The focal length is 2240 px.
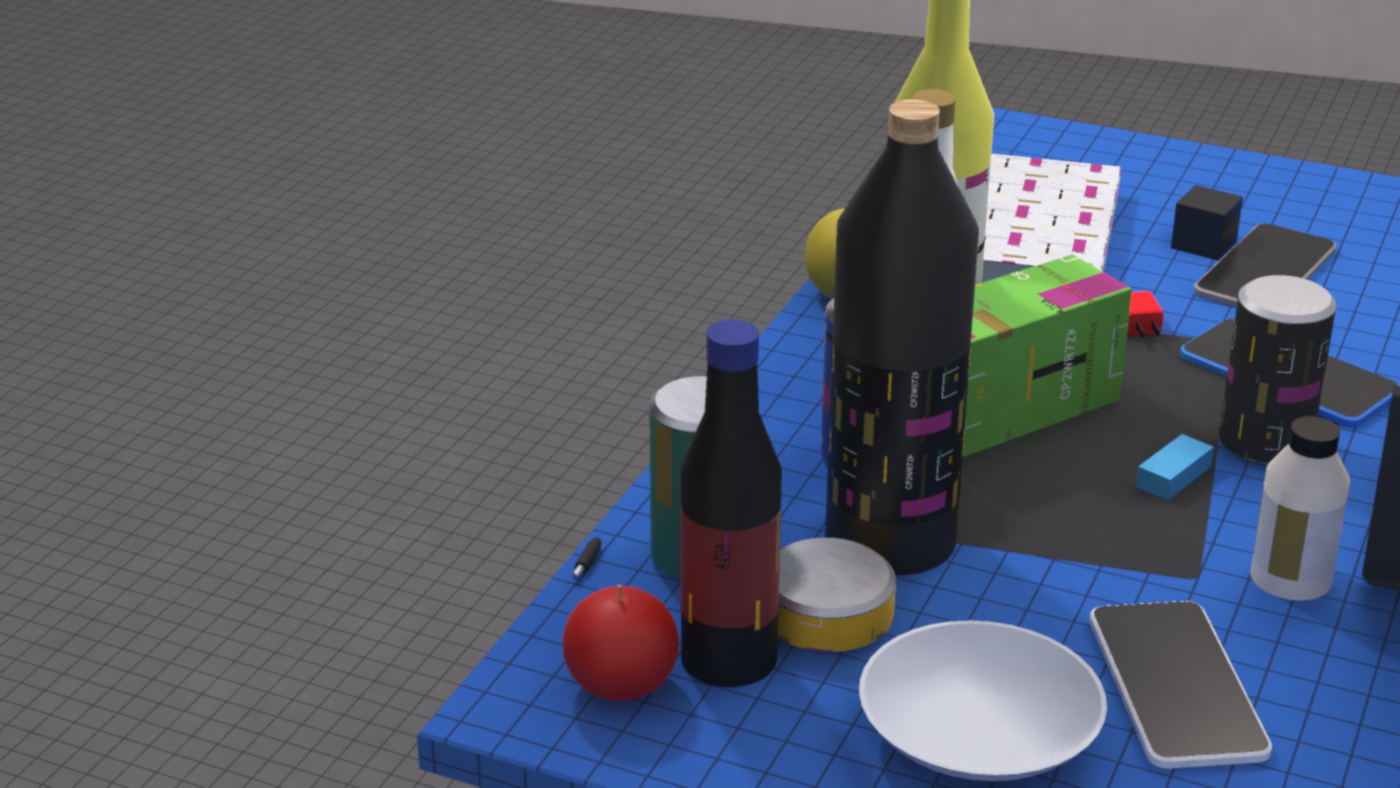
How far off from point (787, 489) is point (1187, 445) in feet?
0.932

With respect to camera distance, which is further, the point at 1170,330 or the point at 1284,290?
the point at 1170,330

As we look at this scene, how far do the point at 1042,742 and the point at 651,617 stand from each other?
0.241 m

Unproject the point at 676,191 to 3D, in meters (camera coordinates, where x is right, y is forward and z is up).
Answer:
(-0.036, 3.429, 0.309)

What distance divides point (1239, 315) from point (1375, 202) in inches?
18.54

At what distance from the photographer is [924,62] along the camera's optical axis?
162.4 cm

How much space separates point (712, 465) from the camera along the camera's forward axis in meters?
1.297

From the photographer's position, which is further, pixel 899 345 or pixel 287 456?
pixel 287 456

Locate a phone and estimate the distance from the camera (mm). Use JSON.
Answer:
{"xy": [1264, 259], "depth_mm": 1842}

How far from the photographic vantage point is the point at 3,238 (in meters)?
3.286

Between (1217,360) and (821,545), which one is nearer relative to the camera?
(821,545)

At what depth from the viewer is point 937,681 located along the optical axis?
1363 mm

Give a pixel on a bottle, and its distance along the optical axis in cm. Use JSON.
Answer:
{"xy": [1301, 513], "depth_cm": 141.5}

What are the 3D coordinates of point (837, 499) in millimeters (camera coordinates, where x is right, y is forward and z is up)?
(90, 1466, -69)

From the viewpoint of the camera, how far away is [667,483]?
4.683 ft

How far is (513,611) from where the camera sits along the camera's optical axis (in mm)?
2498

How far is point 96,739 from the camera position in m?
2.306

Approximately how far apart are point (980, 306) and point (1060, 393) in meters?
0.093

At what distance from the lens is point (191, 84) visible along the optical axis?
3.782m
